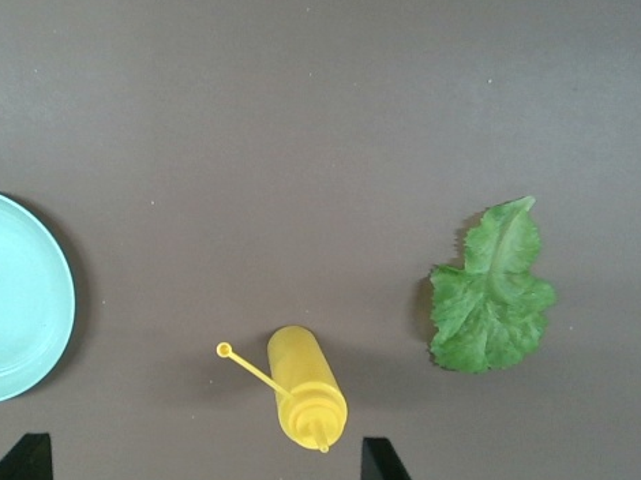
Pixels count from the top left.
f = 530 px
The breadth of the leaf is about 10 cm.
Measured along its longest side, the leaf is about 15 cm.
In camera coordinates, the leaf has a depth of 48 cm.
